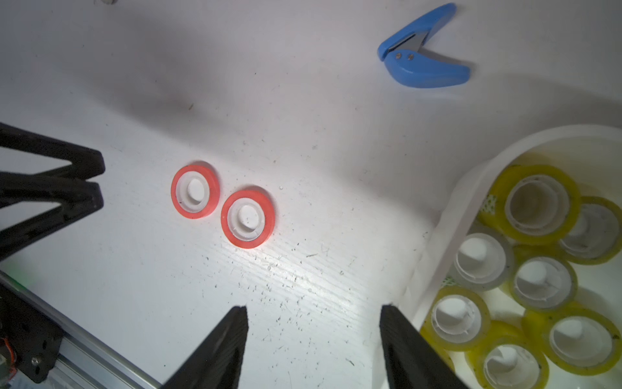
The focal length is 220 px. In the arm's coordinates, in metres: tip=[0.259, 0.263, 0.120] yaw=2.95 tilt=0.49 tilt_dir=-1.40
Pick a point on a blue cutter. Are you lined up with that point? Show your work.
Blue cutter: pixel (423, 64)
Where the gripper would land: (333, 249)
Offset right in the image ≈ 0.070 m
Offset up in the image ≈ 0.140 m
Image right, in the arm's axes = (cos(yaw), sin(yaw)) = (cos(2.95), sin(2.95)) = (-0.982, 0.190)
Image up, in the arm's axes = (-sin(yaw), cos(yaw)) = (-0.190, -0.982)
Move = offset right × image right + offset up × image up = 0.070 × (-0.982, 0.190) + 0.140 × (-0.190, -0.982) = (-0.095, -0.124) m
Goal = tip + move = (0.259, 0.263) + (-0.095, -0.124) = (0.164, 0.139) m
Distance to move = √((-0.095)² + (-0.124)²) = 0.156 m
Lined up (within 0.02 m)? 0.156 ≥ 0.02, so no
